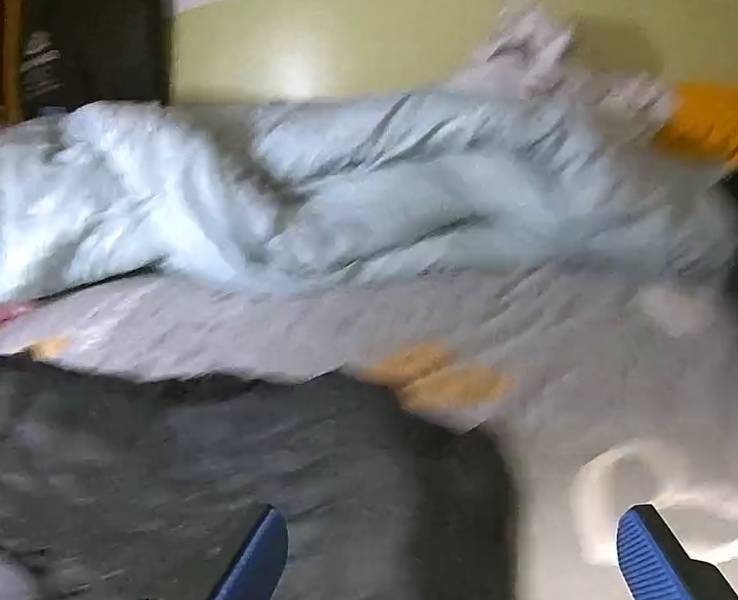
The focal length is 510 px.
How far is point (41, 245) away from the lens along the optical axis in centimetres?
73.7

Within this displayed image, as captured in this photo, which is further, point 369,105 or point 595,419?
point 369,105

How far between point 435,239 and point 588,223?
21.2 cm

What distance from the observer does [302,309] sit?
0.641 meters

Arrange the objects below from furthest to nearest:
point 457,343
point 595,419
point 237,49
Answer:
1. point 237,49
2. point 457,343
3. point 595,419

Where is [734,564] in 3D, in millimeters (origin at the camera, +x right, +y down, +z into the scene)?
(212, 152, 209)

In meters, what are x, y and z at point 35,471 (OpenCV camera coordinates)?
(-0.286, 0.126, 0.337)

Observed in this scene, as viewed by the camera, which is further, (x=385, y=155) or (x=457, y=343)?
(x=385, y=155)

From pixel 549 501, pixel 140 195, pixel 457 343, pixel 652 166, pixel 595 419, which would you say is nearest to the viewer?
pixel 549 501

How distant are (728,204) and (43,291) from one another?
1166 mm

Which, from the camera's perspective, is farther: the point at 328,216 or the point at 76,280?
the point at 76,280

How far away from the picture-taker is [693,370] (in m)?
0.414

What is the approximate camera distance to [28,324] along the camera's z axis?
737mm

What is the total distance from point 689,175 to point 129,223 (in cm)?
91.3

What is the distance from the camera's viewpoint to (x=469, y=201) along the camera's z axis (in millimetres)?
692

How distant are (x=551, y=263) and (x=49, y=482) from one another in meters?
0.661

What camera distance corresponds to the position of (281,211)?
68.9 centimetres

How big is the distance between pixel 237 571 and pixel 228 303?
2.085ft

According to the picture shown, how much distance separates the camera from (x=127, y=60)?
3.353 ft

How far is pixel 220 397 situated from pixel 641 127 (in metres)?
0.761

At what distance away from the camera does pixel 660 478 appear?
0.296 meters

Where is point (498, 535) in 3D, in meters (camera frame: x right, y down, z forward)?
(0.074, 0.137, 0.266)

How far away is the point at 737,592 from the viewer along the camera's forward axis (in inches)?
7.53
